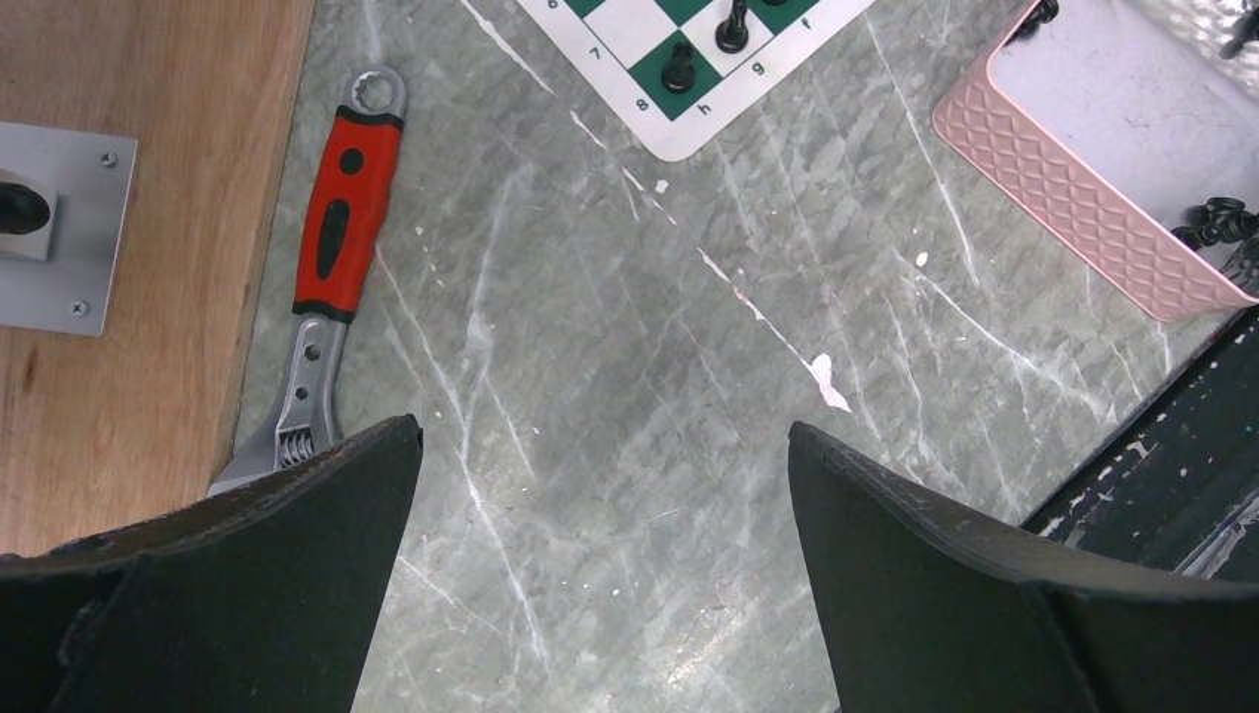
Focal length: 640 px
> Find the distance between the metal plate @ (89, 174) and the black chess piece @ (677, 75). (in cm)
30.0
